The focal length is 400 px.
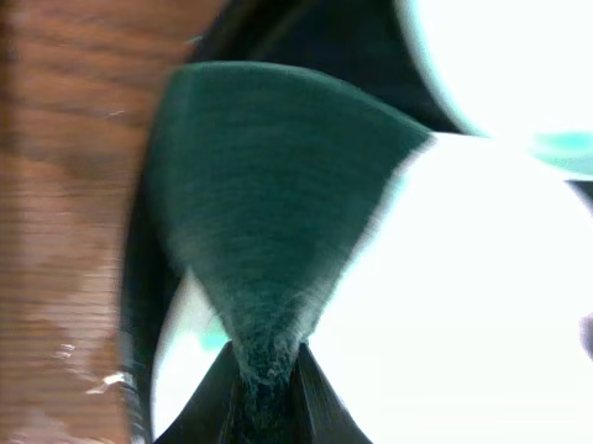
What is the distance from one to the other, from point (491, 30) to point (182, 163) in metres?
0.131

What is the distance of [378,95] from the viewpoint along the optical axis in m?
0.160

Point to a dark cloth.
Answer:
[263, 222]

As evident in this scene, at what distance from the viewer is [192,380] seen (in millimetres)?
141

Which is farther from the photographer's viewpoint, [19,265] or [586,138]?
[586,138]

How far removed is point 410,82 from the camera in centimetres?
16.1

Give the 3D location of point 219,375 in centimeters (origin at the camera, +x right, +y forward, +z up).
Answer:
(-1.5, 7.4, -2.9)

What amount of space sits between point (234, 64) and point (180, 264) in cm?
7.5

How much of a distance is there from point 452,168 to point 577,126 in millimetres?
58

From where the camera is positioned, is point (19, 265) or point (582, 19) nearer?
point (19, 265)

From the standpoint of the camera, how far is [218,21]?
5.75 inches

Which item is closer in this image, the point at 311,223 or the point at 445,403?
the point at 311,223

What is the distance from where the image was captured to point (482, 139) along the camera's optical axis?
0.168m

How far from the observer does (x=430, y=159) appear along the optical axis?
16.6cm

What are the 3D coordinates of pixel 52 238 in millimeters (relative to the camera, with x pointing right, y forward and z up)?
(-88, 137, -6)

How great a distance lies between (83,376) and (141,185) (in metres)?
0.074

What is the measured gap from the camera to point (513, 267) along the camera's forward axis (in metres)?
0.175

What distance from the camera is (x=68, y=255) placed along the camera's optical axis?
0.138m
